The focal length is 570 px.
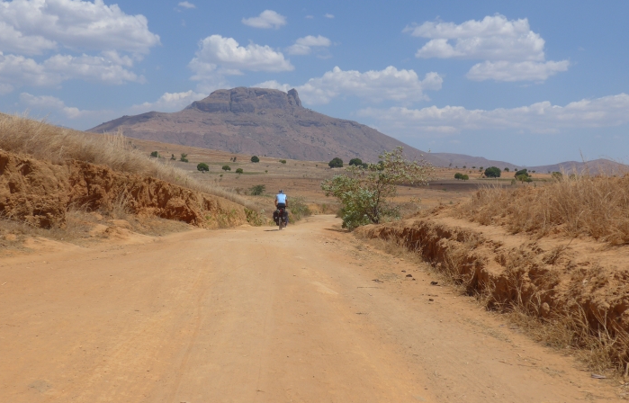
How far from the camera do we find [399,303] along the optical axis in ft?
30.9

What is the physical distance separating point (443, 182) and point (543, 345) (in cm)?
7224

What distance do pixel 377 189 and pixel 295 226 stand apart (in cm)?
502

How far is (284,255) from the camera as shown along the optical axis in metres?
13.5

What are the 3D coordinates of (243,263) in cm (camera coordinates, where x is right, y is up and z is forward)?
(-147, -127, 1169)

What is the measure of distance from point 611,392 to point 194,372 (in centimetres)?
403

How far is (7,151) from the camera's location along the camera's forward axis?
12823 mm

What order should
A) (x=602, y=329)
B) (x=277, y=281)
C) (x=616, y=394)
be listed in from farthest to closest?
(x=277, y=281) > (x=602, y=329) > (x=616, y=394)

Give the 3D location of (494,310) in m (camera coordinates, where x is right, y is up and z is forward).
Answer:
(2.84, -1.73, 8.91)

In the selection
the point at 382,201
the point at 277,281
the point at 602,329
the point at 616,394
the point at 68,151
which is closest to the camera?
the point at 616,394

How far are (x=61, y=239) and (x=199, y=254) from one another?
130 inches

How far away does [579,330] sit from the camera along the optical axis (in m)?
6.78

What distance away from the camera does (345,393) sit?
512cm

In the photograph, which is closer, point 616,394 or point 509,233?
point 616,394

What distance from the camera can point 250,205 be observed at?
32077 mm

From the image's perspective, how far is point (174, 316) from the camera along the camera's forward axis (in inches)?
287

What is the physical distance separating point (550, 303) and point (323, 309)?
123 inches

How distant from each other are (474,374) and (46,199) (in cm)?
1078

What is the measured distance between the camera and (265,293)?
8.88m

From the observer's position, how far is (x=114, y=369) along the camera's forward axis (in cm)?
525

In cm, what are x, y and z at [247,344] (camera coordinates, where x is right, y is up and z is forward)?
(-75, -158, 625)

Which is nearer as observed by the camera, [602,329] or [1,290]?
[602,329]

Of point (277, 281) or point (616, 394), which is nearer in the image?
point (616, 394)
